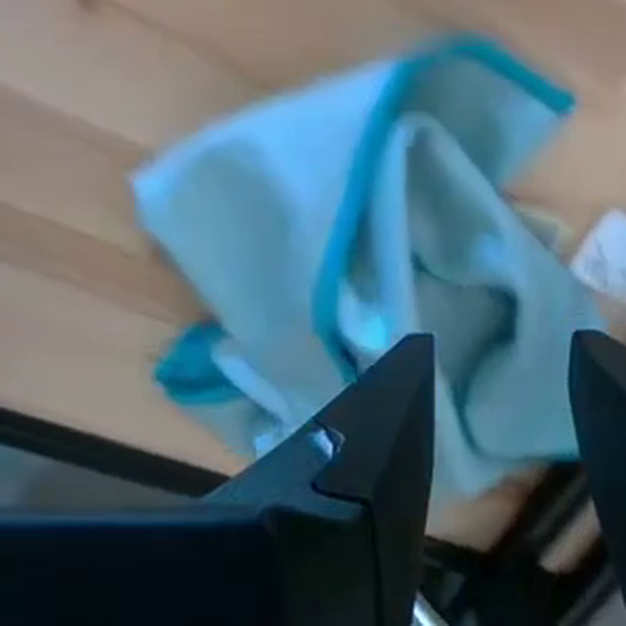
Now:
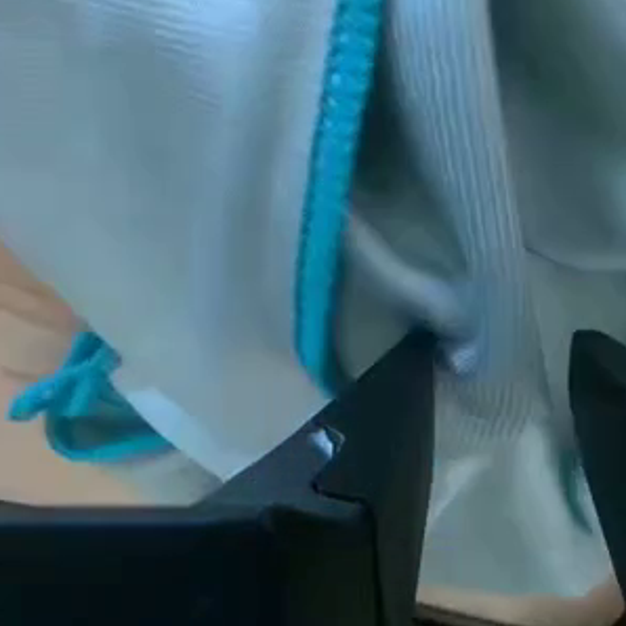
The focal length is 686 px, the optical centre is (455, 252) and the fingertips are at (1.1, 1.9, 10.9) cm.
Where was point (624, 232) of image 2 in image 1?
[471, 264]
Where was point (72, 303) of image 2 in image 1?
[211, 306]
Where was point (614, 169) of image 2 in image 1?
[466, 236]
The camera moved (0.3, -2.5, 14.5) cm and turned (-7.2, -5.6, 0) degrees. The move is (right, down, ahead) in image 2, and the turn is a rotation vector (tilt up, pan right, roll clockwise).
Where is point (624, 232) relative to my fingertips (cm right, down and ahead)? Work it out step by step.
Match in image 1: (471, 264)
Lens distortion: small
Without the rotation = (471, 264) rotated by (7.2, 5.6, 0) degrees = (539, 177)
Parallax in x = 539 - 624 = -85 px
Pixels from centre = 539 - 455 = 84 px
Depth = (focal length * move right - pixels from centre * move ahead) / parallax = (686 * 0.3 - 84 * 14.5) / (-85) = (205.8 - 1218) / (-85) = -1012.2 / (-85) = 11.9 cm
Right of the camera = (x - centre x) * depth / focal length = (624 - 455) * 11.9 / 686 = 2.9 cm
Down from the camera = (y - centre y) * depth / focal length = (232 - 252) * 11.9 / 686 = -0.3 cm
Offset = (right, down, depth) - fingertips = (2.9, -0.3, 11.9) - (1.1, 1.9, 10.9) = (1.8, -2.2, 1.0) cm
Between the fingers? no
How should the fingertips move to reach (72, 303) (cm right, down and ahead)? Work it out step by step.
Match in image 1: (211, 306)
Lens distortion: small
Without the rotation = (211, 306) rotated by (7.2, 5.6, 0) degrees = (285, 219)
Parallax in x = 285 - 72 = 213 px
Pixels from centre = 285 - 455 = -170 px
Depth = (focal length * move right - pixels from centre * move ahead) / parallax = (686 * 0.3 - (-170) * 14.5) / 213 = (205.8 - (-2465)) / 213 = 2670.8 / 213 = 12.5 cm
Right of the camera = (x - centre x) * depth / focal length = (72 - 455) * 12.5 / 686 = -7.0 cm
Down from the camera = (y - centre y) * depth / focal length = (303 - 252) * 12.5 / 686 = 0.9 cm
Offset = (right, down, depth) - fingertips = (-7.0, 0.9, 12.5) - (1.1, 1.9, 10.9) = (-8.1, -1.0, 1.6) cm
Between the fingers? no
